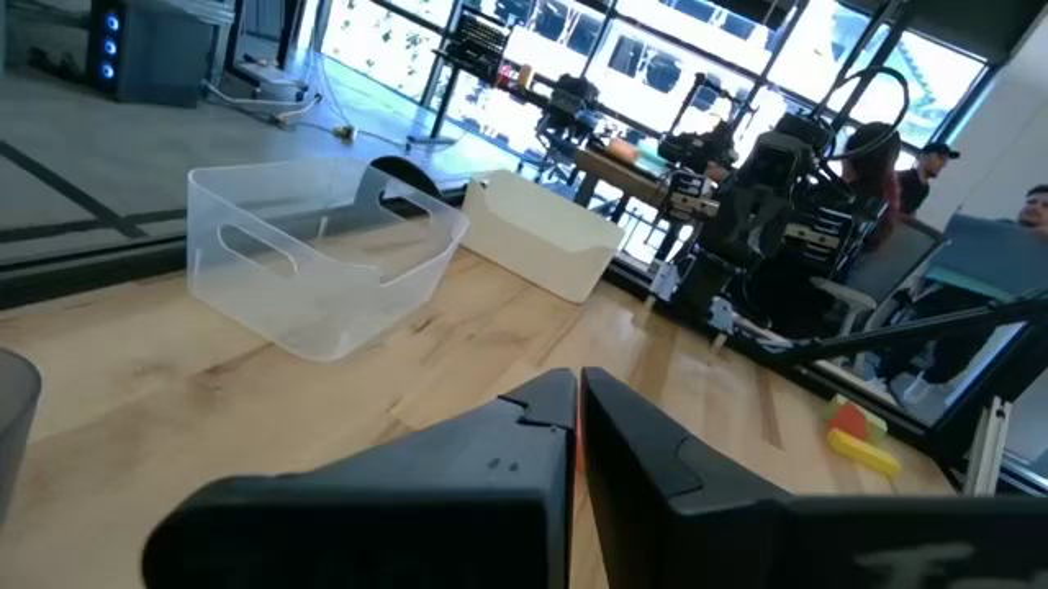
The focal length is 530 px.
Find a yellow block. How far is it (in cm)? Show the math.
Pixel: (868, 455)
Edges: (827, 435), (899, 470)
Size in the image = sqrt((899 - 827)^2 + (470 - 435)^2) = 80 px
Physical size: about 8.3 cm
Distance = focal length * physical size / size in the image = 530 * 8.3 / 80 = 55.0 cm
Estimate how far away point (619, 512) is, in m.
0.07
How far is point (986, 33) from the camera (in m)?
3.55
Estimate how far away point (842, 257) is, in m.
0.53
